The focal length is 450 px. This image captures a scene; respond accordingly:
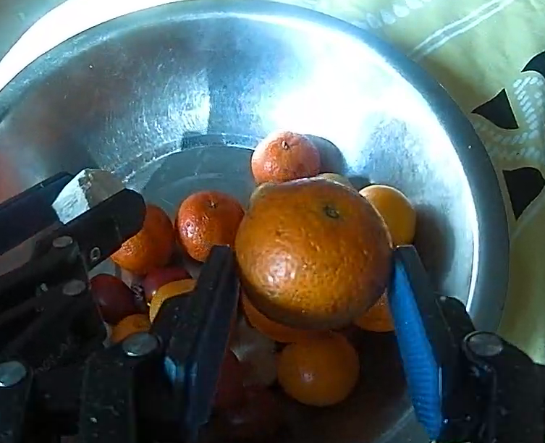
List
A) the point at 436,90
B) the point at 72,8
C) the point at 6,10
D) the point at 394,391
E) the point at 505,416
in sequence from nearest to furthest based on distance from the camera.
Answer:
the point at 505,416, the point at 394,391, the point at 436,90, the point at 72,8, the point at 6,10

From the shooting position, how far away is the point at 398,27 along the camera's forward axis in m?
0.33

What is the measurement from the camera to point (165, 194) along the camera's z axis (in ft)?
0.92

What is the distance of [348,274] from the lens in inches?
4.05

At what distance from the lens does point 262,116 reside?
288mm

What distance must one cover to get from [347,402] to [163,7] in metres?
0.25

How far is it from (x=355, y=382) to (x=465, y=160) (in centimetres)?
11.7

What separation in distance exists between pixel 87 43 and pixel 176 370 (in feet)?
0.77

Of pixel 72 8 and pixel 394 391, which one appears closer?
pixel 394 391

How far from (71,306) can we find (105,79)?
194 mm

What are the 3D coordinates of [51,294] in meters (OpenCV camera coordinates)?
(-0.062, 0.022, 0.113)

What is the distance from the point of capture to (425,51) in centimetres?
31.3

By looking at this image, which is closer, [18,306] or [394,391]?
[18,306]

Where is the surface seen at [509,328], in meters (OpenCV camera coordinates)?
(0.119, 0.059, 0.200)

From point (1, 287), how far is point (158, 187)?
177 millimetres

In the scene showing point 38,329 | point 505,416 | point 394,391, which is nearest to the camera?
point 505,416

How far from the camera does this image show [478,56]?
30.5cm

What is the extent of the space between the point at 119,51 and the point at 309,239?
21.0cm

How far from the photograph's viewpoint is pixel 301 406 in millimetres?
197

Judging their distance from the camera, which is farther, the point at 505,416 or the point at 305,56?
the point at 305,56

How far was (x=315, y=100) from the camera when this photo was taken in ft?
0.88

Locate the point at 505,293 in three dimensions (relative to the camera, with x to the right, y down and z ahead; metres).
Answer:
(0.097, 0.033, 0.168)

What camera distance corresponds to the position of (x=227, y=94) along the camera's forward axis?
284 mm
